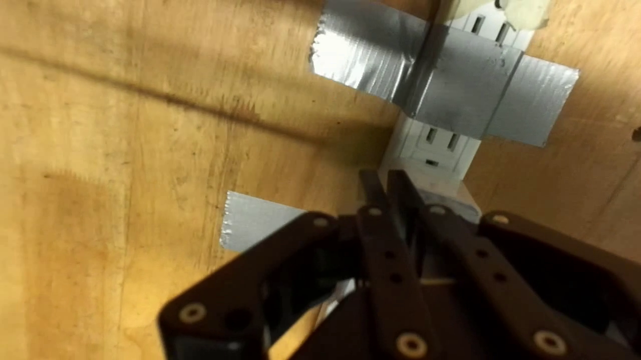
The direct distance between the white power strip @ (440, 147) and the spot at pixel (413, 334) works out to 14.9 cm.
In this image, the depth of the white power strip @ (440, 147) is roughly 20.2 cm.
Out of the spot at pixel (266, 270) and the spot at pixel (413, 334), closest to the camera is the spot at pixel (413, 334).
